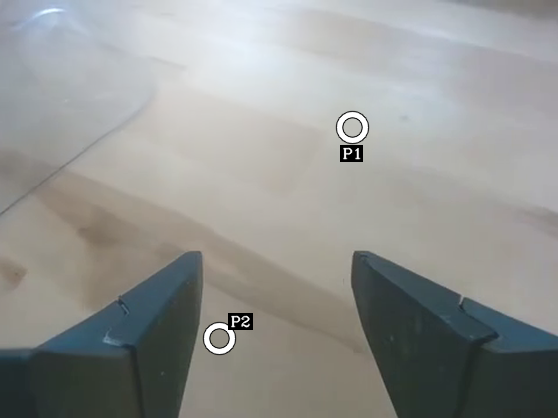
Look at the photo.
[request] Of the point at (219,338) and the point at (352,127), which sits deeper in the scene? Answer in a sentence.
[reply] For the point at (219,338) versus the point at (352,127), the deeper object is the point at (352,127).
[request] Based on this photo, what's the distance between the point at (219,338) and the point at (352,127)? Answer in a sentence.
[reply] Taking depth into account, the point at (219,338) and the point at (352,127) are 0.122m apart.
